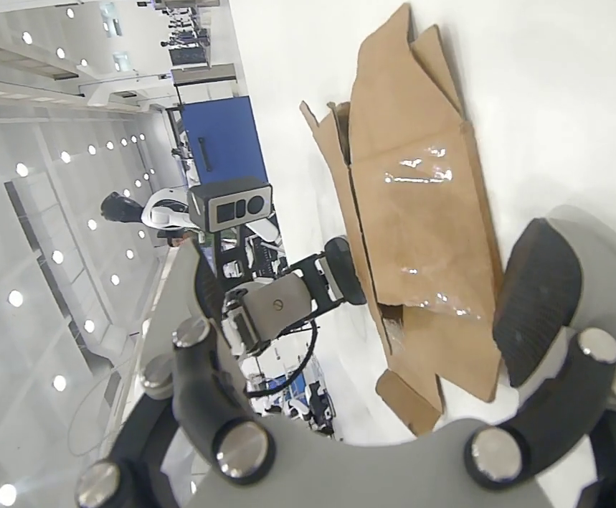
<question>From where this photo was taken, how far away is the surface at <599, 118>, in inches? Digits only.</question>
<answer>3.0</answer>
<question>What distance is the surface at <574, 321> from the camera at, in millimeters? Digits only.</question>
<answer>68</answer>
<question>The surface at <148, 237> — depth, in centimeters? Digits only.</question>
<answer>742.2</answer>
